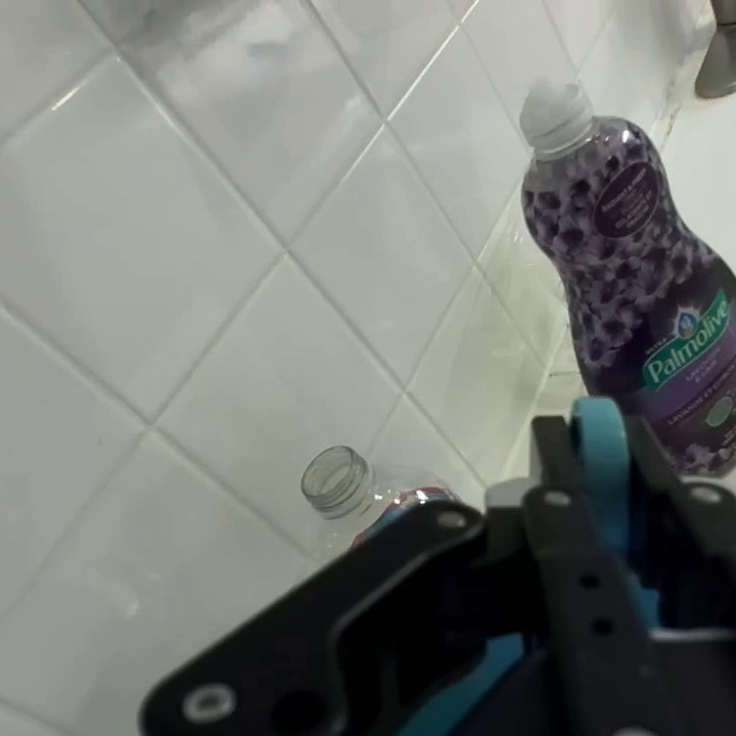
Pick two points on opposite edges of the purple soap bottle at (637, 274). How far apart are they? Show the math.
Physical size ≈ 7.6 cm
Opposite edges: (565, 301), (711, 248)
Size in the image = sqrt((711 - 565)^2 + (301 - 248)^2) = 155 px
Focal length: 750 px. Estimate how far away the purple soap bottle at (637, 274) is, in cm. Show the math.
Distance = focal length * physical size / size in the image = 750 * 7.6 / 155 = 36.8 cm
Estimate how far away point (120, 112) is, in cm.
31.1
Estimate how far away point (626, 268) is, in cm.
34.5
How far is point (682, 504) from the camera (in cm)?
12.5
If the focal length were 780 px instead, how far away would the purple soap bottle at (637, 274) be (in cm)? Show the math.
Distance = focal length * physical size / size in the image = 780 * 7.6 / 155 = 38.2 cm
